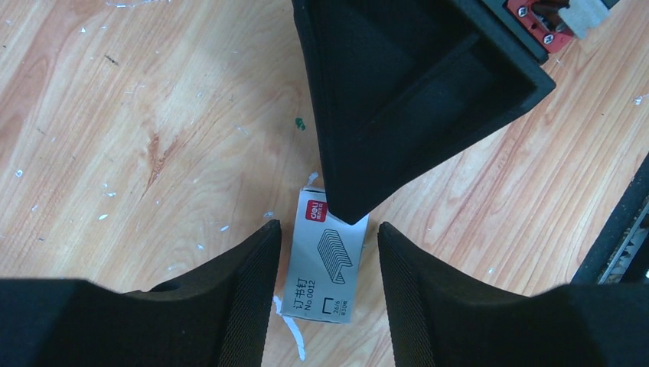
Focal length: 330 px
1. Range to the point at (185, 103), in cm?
14.8cm
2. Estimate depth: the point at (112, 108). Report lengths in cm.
14.6cm
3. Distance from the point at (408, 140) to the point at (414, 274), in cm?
4.0cm
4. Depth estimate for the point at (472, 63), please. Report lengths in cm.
8.7cm
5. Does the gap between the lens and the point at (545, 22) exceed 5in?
no
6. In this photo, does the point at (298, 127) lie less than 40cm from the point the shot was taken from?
yes
